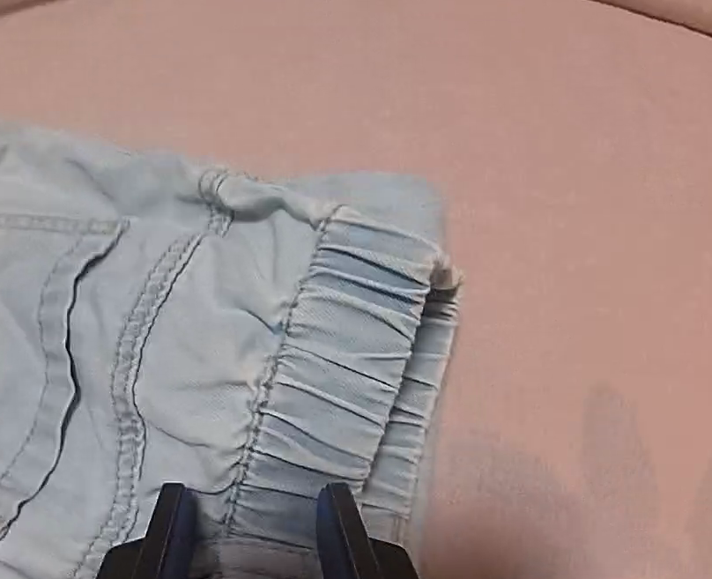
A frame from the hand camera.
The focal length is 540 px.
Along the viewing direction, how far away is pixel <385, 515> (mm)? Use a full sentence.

In camera coordinates, pixel <385, 515> has a depth of 123 millimetres.

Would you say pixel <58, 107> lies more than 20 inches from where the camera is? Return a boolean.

false

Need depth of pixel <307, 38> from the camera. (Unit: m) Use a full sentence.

The camera sees pixel <307, 38> at a depth of 0.306 metres.

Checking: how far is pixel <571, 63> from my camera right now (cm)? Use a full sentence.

The distance between the lens and pixel <571, 63> is 29.5 centimetres.

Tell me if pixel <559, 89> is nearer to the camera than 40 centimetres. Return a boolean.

true

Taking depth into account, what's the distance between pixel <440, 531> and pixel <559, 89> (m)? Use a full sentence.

Measured in 3D, the distance from pixel <440, 531> to pixel <559, 89> is 0.243 metres.

